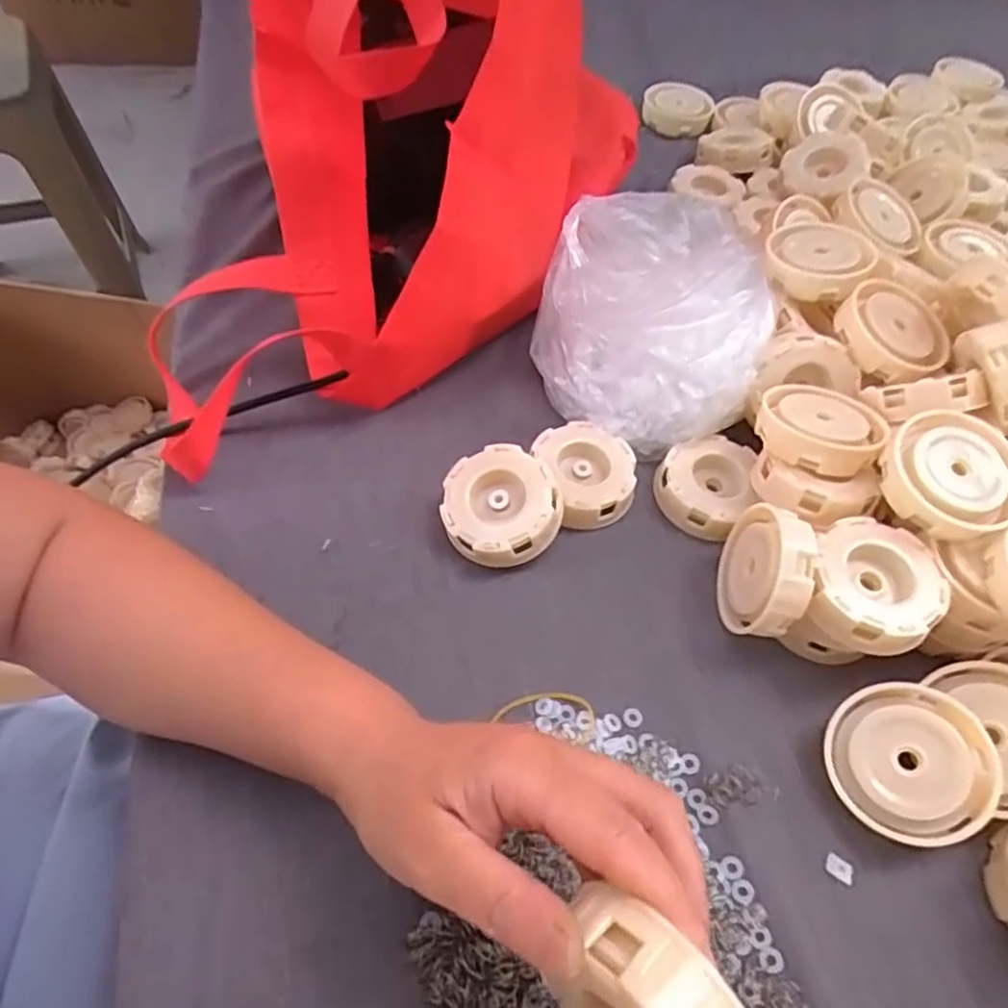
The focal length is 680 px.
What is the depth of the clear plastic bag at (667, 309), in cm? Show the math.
Opposite edges: (652, 192), (652, 459)
Physical size ≈ 16.9 cm
Size in the image = 459 - 192 = 267 px
Depth = focal length · physical size / size in the image = 680 · 16.9 / 267 = 43.0 cm
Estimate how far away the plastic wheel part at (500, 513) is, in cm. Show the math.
Opposite edges: (502, 443), (502, 568)
Physical size ≈ 7.0 cm
Size in the image = 568 - 443 = 125 px
Depth = focal length · physical size / size in the image = 680 · 7.0 / 125 = 38.1 cm
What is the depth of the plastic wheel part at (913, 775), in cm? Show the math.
Opposite edges: (823, 762), (1001, 762)
Physical size ≈ 8.3 cm
Size in the image = 1001 - 823 = 178 px
Depth = focal length · physical size / size in the image = 680 · 8.3 / 178 = 31.7 cm
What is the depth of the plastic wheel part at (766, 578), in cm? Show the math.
Opposite edges: (765, 503), (765, 637)
Physical size ≈ 7.0 cm
Size in the image = 637 - 503 = 134 px
Depth = focal length · physical size / size in the image = 680 · 7.0 / 134 = 35.5 cm
